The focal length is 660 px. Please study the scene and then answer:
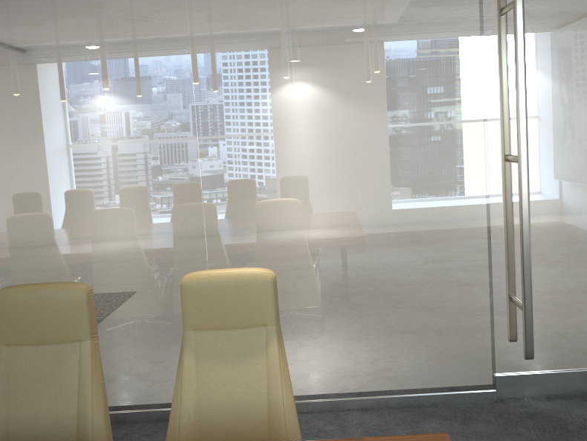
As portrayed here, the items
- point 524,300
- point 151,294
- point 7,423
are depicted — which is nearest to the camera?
point 7,423

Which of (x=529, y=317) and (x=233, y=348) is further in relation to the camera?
(x=529, y=317)

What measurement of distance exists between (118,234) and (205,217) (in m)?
0.63

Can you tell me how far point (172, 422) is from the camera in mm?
2922

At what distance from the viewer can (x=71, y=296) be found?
9.59 feet

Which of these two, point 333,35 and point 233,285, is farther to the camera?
point 333,35

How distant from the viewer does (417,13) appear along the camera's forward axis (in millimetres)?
4406

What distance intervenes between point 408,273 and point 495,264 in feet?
2.05

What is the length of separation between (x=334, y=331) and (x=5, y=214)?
96.6 inches

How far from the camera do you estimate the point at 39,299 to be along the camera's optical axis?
115 inches

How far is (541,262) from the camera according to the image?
4.62m

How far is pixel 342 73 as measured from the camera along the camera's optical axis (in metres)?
4.48

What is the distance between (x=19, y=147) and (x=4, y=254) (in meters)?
0.76

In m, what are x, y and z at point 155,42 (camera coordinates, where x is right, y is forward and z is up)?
(-0.94, 4.51, 1.21)

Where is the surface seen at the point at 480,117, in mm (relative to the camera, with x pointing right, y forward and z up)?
(1285, 4477, 709)

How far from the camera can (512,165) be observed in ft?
14.9

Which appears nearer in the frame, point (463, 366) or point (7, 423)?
point (7, 423)

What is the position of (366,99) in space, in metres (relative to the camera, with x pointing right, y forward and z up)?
(0.50, 4.49, 0.83)

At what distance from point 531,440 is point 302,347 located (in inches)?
64.2

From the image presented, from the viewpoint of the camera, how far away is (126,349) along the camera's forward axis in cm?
480

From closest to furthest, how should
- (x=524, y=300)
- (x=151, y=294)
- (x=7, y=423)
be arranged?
(x=7, y=423) < (x=524, y=300) < (x=151, y=294)

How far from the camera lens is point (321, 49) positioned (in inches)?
176

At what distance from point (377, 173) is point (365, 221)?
343 mm
